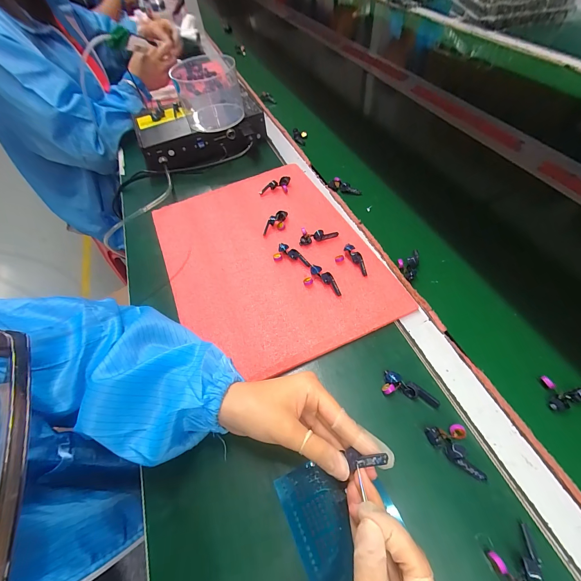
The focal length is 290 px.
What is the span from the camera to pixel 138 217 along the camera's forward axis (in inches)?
18.74

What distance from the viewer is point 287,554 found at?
231 millimetres

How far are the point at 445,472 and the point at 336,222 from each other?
31.8cm

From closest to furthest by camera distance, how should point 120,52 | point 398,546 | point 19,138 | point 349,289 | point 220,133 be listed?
point 398,546 < point 349,289 < point 220,133 < point 19,138 < point 120,52

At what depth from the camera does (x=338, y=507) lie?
9.70 inches

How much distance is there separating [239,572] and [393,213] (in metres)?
0.44

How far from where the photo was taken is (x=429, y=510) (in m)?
0.24

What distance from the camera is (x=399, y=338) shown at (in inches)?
12.85

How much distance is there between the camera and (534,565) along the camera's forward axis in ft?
0.68

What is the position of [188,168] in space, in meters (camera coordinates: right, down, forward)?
(-0.191, -0.226, 0.540)

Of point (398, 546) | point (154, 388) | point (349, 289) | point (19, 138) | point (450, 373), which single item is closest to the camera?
point (398, 546)

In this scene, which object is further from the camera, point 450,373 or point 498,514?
point 450,373

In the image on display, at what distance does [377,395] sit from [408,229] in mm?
236

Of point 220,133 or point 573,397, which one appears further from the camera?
point 220,133

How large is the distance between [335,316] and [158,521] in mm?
252

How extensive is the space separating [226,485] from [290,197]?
1.294ft

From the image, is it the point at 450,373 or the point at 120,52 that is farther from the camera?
the point at 120,52

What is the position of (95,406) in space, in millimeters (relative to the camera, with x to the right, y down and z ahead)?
(-155, 92, 231)

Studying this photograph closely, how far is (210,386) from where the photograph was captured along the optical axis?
23.8 cm

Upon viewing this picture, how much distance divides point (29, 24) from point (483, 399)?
94.7 centimetres

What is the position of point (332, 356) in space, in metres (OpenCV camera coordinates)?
(0.046, 0.073, 0.319)

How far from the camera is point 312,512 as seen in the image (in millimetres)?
245

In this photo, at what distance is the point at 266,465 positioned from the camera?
0.27m
